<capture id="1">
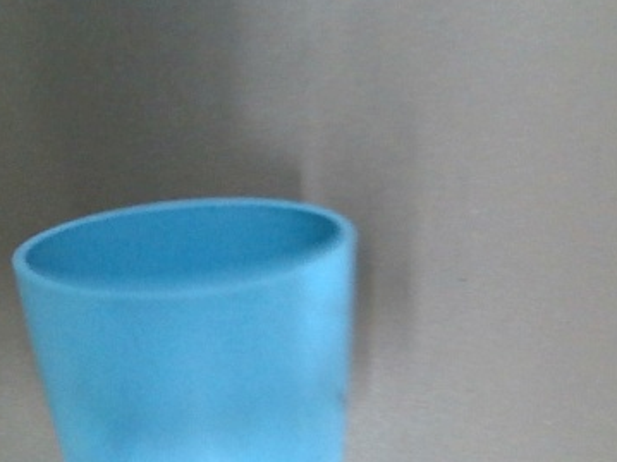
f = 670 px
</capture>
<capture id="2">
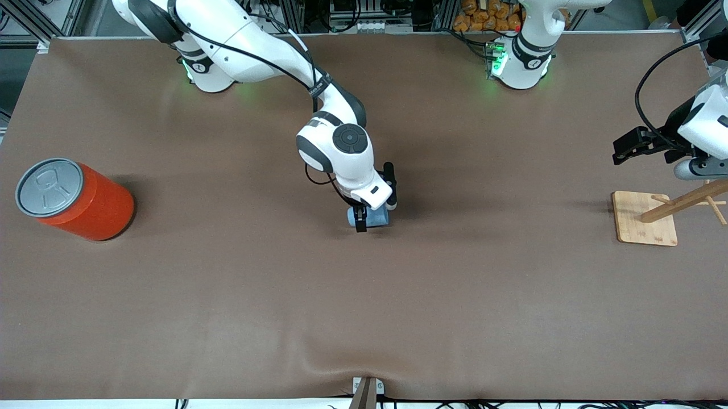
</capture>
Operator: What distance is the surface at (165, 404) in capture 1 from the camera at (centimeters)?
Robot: 13.0
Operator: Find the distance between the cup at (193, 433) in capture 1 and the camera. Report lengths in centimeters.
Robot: 13.2
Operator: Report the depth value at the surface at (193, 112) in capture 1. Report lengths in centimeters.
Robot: 20.0
